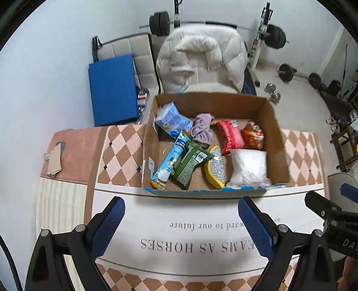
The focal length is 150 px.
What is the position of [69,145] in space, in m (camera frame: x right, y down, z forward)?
(-0.485, -0.010, 0.512)

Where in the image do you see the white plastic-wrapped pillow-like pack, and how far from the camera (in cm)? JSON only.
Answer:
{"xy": [248, 166], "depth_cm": 35.4}

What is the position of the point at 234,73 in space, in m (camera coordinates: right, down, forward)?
(0.389, -0.514, 0.888)

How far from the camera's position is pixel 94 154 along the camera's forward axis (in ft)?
1.583

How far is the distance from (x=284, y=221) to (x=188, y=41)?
1.000 meters

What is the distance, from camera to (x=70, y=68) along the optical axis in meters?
0.582

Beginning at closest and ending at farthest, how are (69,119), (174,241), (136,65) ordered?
(174,241), (69,119), (136,65)

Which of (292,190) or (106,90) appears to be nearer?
(292,190)

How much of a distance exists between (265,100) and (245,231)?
1.334 feet

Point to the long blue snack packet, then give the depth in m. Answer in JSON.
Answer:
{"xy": [171, 160], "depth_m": 0.395}

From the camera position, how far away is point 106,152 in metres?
0.483

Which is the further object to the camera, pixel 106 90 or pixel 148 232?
pixel 106 90

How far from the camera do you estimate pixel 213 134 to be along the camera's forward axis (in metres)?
0.474

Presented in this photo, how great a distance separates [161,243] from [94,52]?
1163mm

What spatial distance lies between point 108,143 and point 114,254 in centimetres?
39.1

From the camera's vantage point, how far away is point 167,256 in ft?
1.060

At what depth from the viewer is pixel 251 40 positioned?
147.9cm

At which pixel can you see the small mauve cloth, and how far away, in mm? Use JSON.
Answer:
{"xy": [201, 131], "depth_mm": 431}

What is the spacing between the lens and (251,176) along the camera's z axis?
1.127ft

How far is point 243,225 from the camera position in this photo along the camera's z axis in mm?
347
